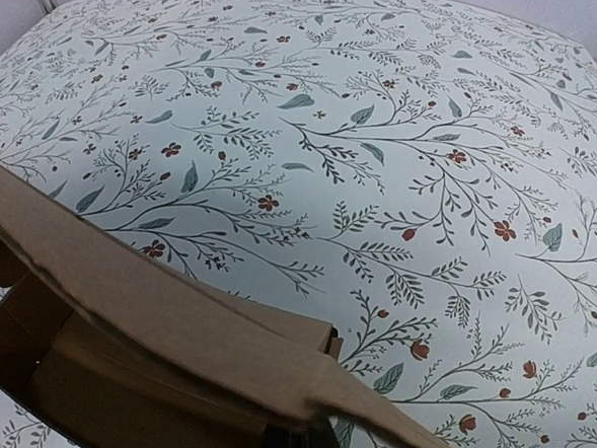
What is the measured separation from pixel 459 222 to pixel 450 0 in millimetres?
448

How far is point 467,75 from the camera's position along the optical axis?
333 mm

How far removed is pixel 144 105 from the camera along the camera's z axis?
31.6 cm

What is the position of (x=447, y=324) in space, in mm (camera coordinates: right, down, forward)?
(94, 63, 198)

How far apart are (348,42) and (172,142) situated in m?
0.234

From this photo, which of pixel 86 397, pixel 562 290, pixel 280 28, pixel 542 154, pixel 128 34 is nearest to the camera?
pixel 86 397

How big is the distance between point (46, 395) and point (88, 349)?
0.044m

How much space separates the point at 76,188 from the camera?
26.4cm

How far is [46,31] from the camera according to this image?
0.484 metres

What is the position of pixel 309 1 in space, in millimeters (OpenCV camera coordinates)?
(17, -324, 433)

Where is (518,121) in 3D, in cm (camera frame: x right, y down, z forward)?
(22.6, -10.6, 29.5)

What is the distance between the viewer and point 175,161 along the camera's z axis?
0.895 ft

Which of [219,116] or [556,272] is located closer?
[556,272]

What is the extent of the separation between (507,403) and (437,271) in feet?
0.332

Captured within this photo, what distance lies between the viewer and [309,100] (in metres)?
0.307

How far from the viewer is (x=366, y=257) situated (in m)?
0.224

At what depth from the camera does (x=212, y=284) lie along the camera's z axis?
217 millimetres

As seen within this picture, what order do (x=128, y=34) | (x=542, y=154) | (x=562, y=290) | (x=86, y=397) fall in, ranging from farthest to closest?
(x=128, y=34) > (x=542, y=154) > (x=562, y=290) > (x=86, y=397)

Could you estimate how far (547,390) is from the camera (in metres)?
0.169

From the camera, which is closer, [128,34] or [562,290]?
[562,290]

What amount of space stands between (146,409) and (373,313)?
148mm

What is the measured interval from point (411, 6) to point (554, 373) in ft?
1.624

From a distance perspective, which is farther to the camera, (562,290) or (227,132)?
(227,132)
